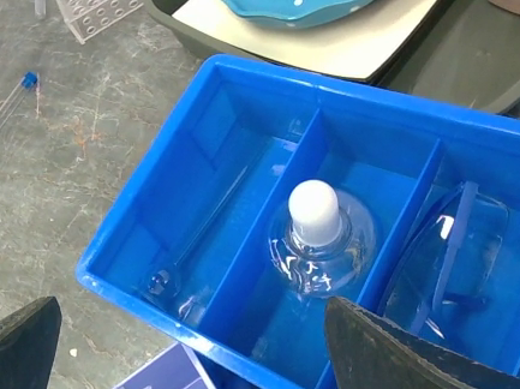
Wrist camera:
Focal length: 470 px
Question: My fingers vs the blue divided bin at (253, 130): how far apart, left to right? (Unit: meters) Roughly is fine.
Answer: Right by 0.05 m.

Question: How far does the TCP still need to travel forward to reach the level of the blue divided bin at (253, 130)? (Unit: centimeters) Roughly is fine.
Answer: 26 cm.

